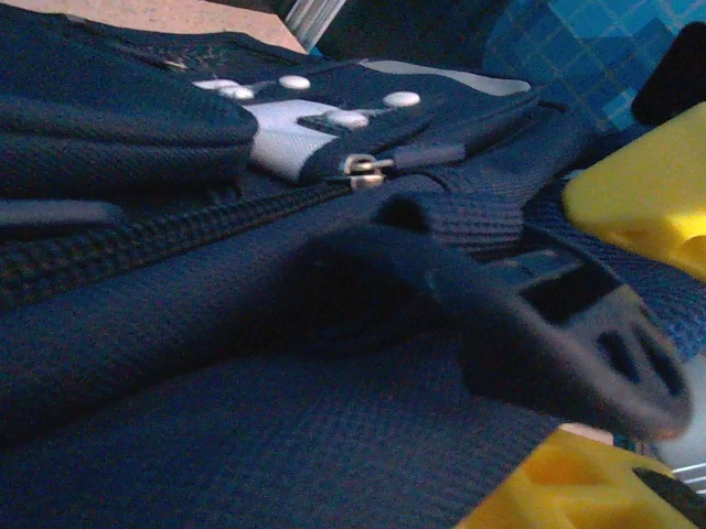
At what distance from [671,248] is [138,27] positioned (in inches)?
17.02

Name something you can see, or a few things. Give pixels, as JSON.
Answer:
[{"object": "strap buckle", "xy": [596, 353]}]

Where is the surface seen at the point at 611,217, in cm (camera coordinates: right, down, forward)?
(6.1, -1.1, 10.1)

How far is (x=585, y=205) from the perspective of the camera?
0.107m

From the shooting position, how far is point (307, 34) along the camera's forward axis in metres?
0.599

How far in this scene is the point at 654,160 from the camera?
100 mm

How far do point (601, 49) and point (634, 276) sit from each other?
0.481 meters

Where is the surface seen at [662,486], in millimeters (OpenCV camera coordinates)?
(42, 31, 58)

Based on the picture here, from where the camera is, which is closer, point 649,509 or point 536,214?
point 649,509

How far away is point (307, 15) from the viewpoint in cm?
58.6

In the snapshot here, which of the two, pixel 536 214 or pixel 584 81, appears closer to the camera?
pixel 536 214

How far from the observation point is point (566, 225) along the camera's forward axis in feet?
0.356

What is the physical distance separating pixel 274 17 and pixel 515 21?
1.001 ft

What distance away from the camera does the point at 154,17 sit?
1.304ft

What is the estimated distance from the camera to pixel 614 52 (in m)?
0.458

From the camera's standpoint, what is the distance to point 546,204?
0.112 m

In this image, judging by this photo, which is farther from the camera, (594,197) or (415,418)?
(594,197)
